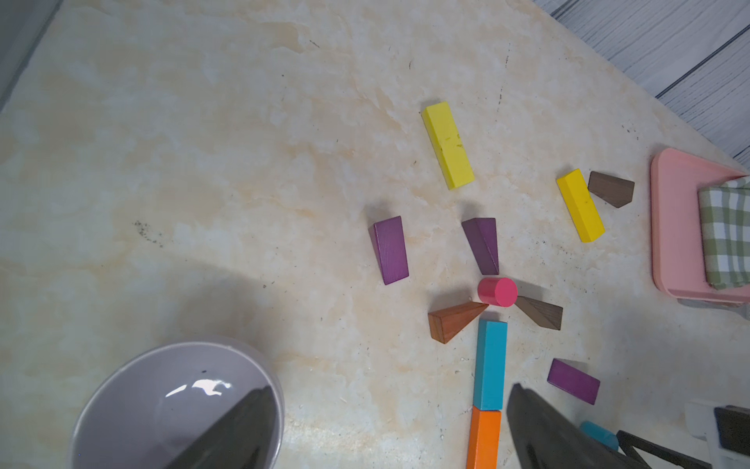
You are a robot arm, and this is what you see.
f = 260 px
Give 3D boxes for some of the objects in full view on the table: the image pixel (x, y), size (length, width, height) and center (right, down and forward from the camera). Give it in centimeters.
purple block: [387, 237], [5.8, 3.2, 2.2], [1.6, 1.7, 26.7] cm
brown wooden block: [444, 324], [6.2, 2.4, 2.7], [8.4, 8.0, 27.4] cm
red cylinder block: [503, 292], [3.2, 2.7, 2.9], [13.5, 6.1, 29.0] cm
purple block: [481, 233], [6.0, 2.3, 2.9], [12.0, 1.4, 29.2] cm
brown wooden block: [546, 315], [5.4, 2.4, 2.9], [18.7, 8.6, 30.1] cm

